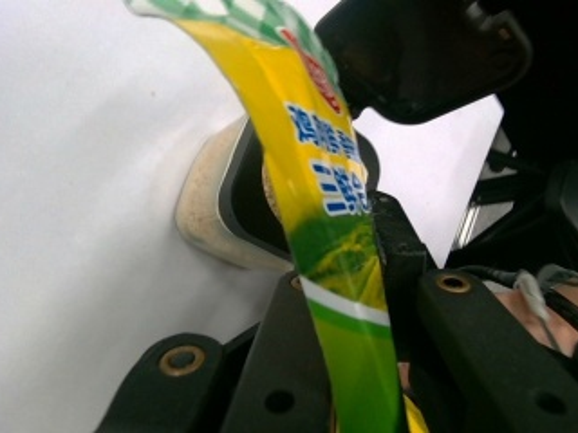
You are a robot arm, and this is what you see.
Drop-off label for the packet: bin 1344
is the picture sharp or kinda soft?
It's a bit soft and grainy, with the packet's printing slightly blurred.
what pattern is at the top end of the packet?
green and white checks
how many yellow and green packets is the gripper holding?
just one
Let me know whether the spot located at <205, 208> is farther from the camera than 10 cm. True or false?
True.
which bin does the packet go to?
bin 1344
